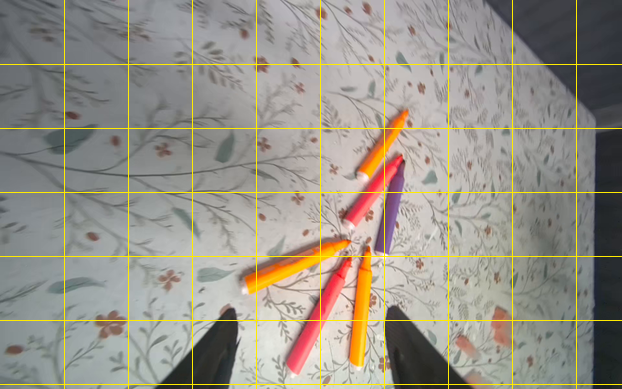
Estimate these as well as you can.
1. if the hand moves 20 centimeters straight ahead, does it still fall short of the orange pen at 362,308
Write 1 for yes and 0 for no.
0
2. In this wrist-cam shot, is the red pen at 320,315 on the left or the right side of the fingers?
Right.
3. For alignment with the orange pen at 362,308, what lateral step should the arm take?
5.7 centimeters to the right.
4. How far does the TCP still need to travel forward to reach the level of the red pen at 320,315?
8.6 centimeters.
